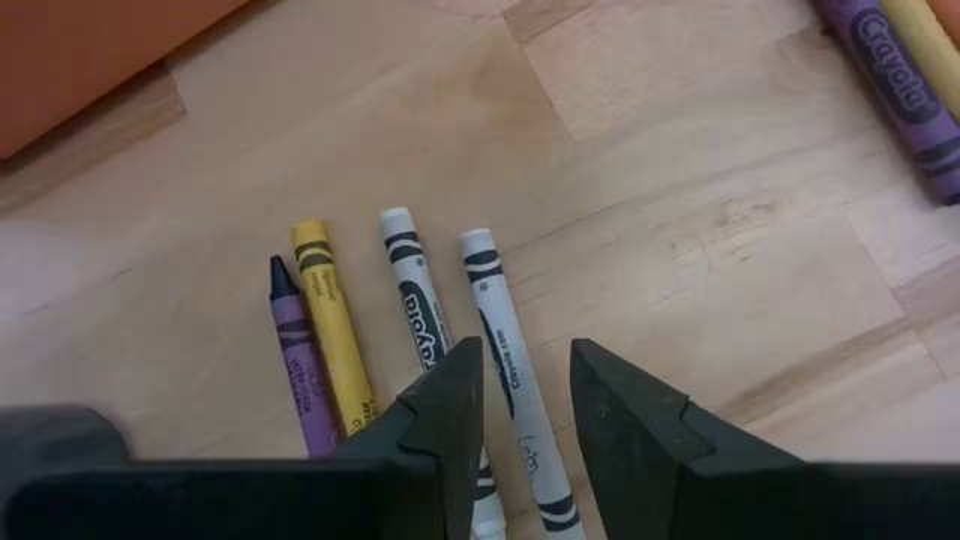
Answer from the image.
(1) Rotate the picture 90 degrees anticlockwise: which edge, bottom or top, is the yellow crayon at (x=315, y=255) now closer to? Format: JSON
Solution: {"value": "bottom"}
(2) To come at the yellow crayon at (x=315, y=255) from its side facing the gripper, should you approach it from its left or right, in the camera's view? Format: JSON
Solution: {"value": "right"}
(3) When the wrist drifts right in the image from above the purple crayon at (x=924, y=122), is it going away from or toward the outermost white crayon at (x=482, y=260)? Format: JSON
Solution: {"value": "away from"}
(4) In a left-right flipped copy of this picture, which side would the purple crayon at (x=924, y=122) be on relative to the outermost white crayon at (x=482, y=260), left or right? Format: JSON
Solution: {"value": "left"}
